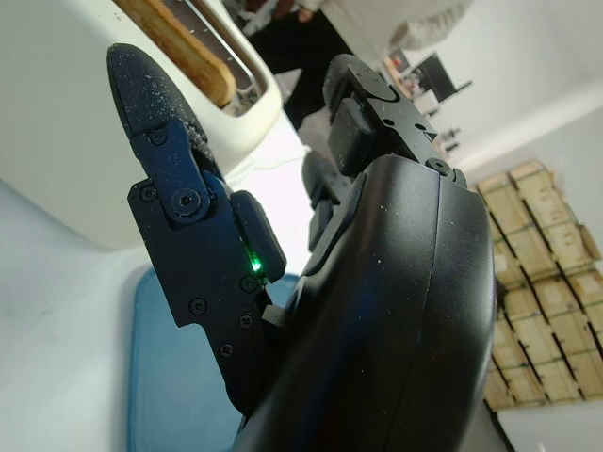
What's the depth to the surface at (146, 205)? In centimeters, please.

The surface at (146, 205) sits 7.0 centimeters from the camera.

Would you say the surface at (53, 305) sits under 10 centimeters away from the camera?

No.

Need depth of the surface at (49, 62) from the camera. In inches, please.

The estimated depth of the surface at (49, 62) from the camera is 5.0 inches.

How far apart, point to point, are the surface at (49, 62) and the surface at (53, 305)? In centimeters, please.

The straight-line distance between the surface at (49, 62) and the surface at (53, 305) is 14.9 centimeters.

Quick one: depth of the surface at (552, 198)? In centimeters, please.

Seen from the camera, the surface at (552, 198) lies at a depth of 209.1 centimeters.

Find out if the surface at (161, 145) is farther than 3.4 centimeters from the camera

Yes.

